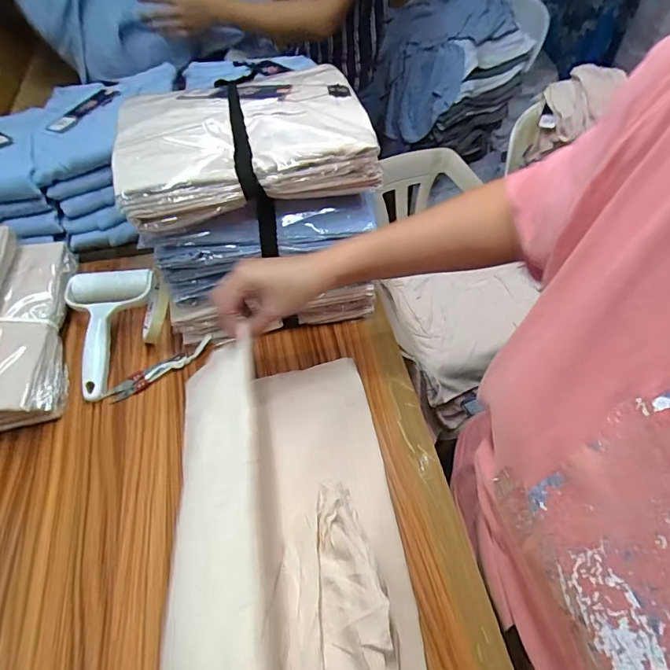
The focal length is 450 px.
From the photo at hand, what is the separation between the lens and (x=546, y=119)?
3.707 ft

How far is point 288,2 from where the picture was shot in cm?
83.4

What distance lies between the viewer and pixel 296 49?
97.7 cm

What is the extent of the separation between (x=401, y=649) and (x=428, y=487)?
0.502ft

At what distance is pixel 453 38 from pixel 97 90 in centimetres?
123.0

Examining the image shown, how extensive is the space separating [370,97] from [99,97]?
0.773 meters

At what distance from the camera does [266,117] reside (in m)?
0.446

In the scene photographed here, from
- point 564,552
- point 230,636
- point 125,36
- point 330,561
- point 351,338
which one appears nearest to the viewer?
point 564,552

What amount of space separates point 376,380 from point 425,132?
1.275 metres

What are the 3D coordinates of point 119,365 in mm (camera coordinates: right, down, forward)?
(-275, 39, 575)

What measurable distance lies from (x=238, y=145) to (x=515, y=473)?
38.1cm

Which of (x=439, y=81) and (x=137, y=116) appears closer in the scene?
(x=137, y=116)

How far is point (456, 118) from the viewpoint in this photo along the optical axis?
5.031ft

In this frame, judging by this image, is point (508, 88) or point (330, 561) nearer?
point (330, 561)

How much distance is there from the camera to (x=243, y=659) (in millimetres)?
298

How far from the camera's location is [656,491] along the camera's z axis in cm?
19.5

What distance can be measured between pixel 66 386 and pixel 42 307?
0.107m

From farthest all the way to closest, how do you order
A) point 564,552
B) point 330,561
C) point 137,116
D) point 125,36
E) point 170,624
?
point 125,36, point 137,116, point 330,561, point 170,624, point 564,552

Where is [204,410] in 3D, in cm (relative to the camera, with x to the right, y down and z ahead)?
(-12.9, 7.5, 44.7)

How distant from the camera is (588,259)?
0.232m

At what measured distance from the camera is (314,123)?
44.2 cm

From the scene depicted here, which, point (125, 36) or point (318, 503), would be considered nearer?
point (318, 503)

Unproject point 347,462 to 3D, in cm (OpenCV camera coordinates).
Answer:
(1.4, 14.2, 50.1)
